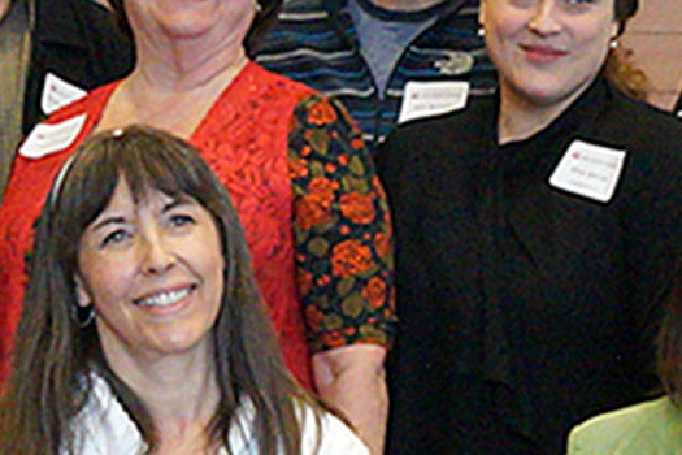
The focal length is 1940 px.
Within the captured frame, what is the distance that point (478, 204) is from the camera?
290cm

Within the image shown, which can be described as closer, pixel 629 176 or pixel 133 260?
pixel 133 260

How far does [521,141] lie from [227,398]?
2.57 feet

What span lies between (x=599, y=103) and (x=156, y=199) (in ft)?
2.86

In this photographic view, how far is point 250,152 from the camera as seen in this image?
2.70 meters

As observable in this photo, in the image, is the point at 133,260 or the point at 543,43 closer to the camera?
the point at 133,260

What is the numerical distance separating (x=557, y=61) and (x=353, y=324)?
51 cm

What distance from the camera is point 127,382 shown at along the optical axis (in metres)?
2.31

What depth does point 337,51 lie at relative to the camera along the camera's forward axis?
10.9 ft

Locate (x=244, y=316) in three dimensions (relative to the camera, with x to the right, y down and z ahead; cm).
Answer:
(-11, 11, 231)

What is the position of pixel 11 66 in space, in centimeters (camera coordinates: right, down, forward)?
(-56, -27, 327)

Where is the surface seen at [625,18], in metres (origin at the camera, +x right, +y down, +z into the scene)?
(0.42, -0.31, 2.97)

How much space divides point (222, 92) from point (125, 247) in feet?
1.90

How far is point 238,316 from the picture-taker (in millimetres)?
2305

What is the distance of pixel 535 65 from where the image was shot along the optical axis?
287 cm

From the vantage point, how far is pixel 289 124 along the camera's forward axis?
2.73 metres

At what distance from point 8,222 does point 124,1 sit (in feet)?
1.21

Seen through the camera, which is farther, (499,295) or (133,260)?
(499,295)

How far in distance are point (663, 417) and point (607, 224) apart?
40 cm

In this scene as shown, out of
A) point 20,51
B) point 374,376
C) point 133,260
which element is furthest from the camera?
point 20,51

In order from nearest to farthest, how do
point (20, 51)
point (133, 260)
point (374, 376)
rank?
point (133, 260) < point (374, 376) < point (20, 51)

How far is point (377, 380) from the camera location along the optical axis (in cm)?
271

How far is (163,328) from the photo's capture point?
223cm
